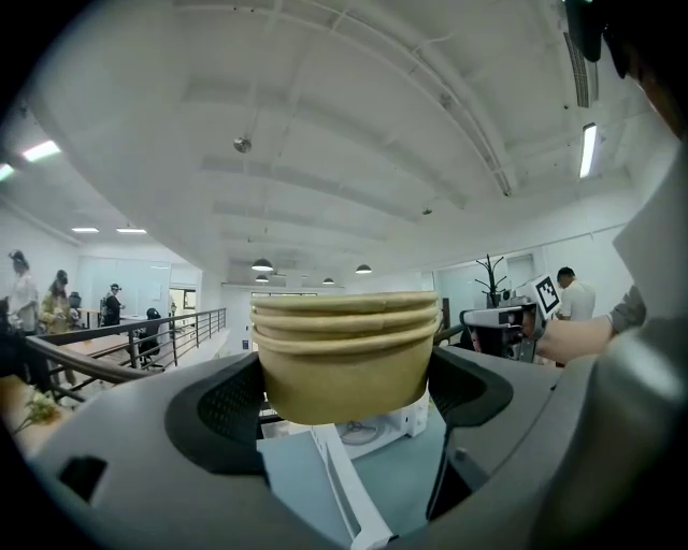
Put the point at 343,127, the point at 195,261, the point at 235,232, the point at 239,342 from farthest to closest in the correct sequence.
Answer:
1. the point at 239,342
2. the point at 235,232
3. the point at 195,261
4. the point at 343,127

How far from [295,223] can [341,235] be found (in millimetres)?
1579

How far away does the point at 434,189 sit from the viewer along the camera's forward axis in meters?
2.894

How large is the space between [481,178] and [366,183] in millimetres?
2431

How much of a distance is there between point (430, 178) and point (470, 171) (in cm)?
81.5

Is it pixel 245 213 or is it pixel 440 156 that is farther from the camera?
pixel 245 213

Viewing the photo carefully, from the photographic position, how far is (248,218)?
12.175 ft

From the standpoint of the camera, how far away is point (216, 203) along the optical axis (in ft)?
9.813

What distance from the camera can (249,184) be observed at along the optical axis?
274.4 cm

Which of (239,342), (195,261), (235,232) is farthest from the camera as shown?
(239,342)

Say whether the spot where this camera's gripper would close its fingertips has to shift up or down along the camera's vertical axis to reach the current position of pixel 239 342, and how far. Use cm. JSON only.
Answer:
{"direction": "down", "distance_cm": 294.9}

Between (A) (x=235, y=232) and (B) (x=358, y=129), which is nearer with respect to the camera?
(B) (x=358, y=129)

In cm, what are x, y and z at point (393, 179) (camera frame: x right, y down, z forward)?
(94.3, -191.8, 296.7)

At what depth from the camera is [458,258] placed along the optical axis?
3.938 meters

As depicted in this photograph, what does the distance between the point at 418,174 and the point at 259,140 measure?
2.712 m

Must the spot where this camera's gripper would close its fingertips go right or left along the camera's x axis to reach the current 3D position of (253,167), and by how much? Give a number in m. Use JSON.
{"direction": "left", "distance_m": 1.679}

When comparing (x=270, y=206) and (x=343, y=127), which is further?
(x=270, y=206)

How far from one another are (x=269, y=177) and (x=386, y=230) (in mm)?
3804

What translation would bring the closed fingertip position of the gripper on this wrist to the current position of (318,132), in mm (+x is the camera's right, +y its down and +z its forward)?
(-417, -2099, 1785)

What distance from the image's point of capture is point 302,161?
2.465 metres

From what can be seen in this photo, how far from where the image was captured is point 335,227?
469.5cm

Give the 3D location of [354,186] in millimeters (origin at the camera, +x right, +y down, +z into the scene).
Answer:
(148, -1879, 3221)

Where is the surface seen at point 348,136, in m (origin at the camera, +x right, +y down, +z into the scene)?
(0.022, -1.883, 1.842)

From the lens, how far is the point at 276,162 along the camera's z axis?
2.394 metres

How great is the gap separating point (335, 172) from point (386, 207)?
1679 mm

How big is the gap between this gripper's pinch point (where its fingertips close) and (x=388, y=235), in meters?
5.856

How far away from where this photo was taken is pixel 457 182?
2768 millimetres
